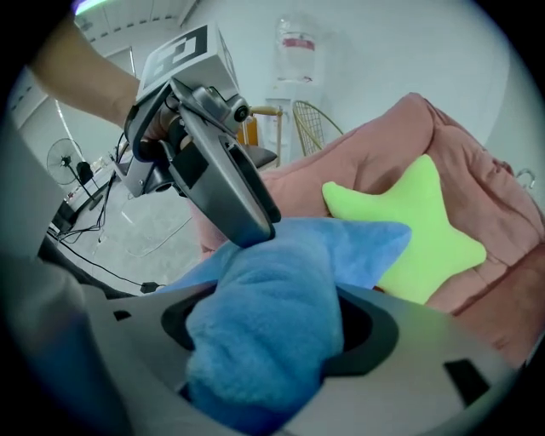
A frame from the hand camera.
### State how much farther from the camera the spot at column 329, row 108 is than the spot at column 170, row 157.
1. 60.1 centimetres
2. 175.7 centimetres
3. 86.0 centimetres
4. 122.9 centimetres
1.

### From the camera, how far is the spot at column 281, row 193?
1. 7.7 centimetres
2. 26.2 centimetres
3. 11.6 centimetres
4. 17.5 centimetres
2.

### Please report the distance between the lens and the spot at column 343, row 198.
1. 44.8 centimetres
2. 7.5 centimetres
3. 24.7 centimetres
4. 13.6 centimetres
3.

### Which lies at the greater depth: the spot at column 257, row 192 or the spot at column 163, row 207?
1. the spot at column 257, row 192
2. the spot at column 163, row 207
2.

